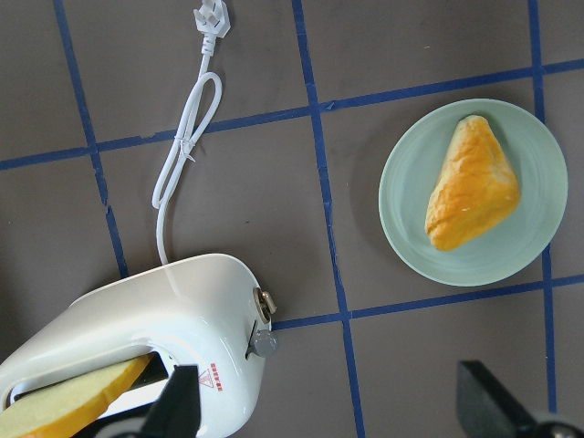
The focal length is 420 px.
Camera distance of the spot at (359, 33)? Answer in metres. 0.441
depth of the toaster at (138, 329)
Answer in metres. 0.334
What's the camera depth reading for the spot at (172, 140)? Answer in metres. 0.463
What's the z-distance of the spot at (456, 254) from the camera? Answer in metres. 0.479
What depth does the camera see the spot at (401, 244) at? Answer in metres. 0.473
